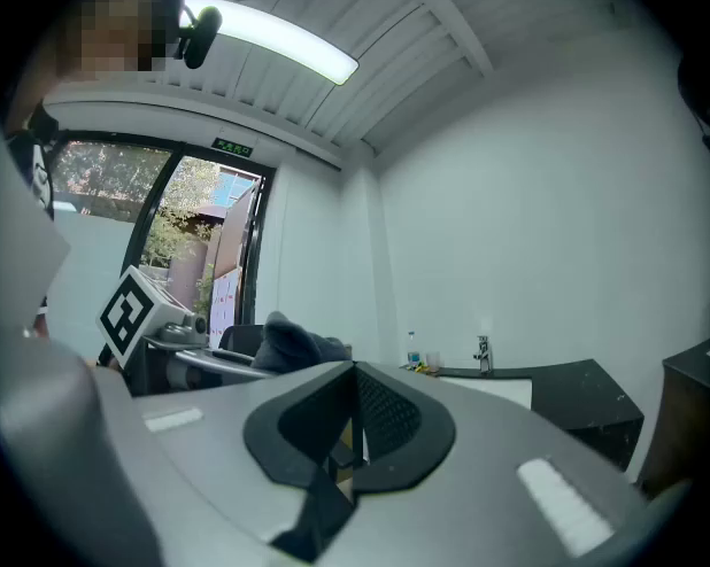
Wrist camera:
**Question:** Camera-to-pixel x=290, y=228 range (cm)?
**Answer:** 118.4 centimeters

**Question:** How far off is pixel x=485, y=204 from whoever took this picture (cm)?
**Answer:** 77.1 centimeters

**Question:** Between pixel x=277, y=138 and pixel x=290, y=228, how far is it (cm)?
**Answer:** 97.9 centimeters

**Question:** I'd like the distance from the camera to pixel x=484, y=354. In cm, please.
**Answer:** 64.0 centimeters

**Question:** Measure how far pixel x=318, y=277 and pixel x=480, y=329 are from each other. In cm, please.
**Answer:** 105.0 centimeters

